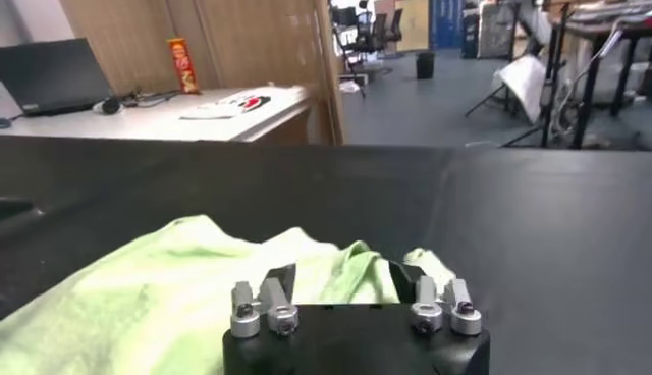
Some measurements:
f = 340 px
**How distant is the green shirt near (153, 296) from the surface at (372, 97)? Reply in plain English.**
Going straight from the surface at (372, 97) to the green shirt near (153, 296) covers 4.25 m.

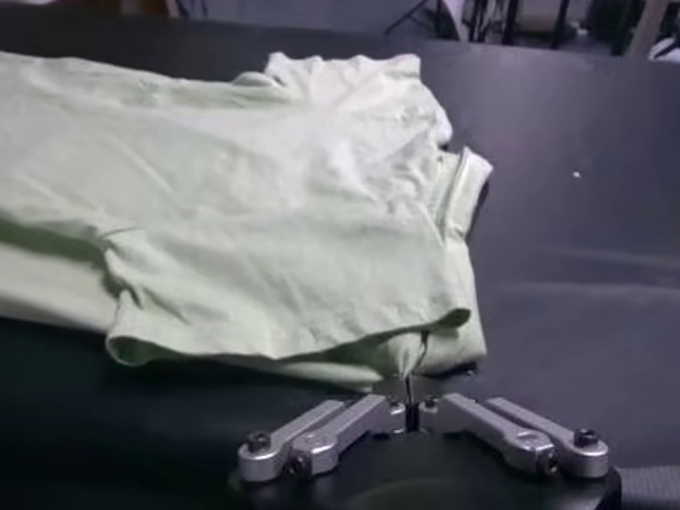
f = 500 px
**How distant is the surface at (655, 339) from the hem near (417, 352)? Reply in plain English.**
Going straight from the hem near (417, 352) to the surface at (655, 339) covers 0.14 m.

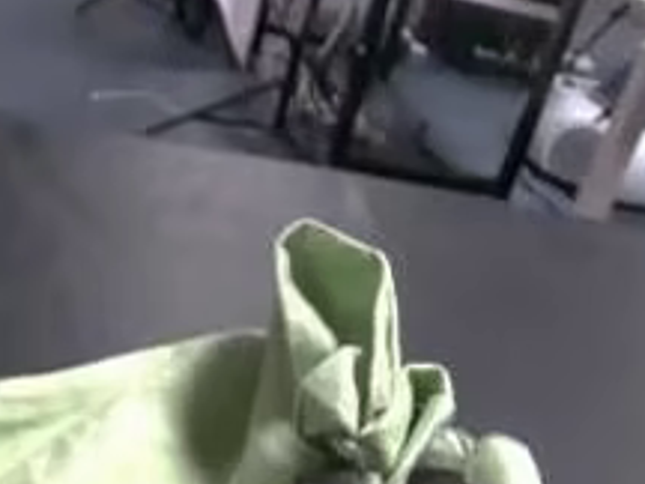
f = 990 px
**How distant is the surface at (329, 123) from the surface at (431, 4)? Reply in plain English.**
Going straight from the surface at (431, 4) to the surface at (329, 123) covers 1.66 m.

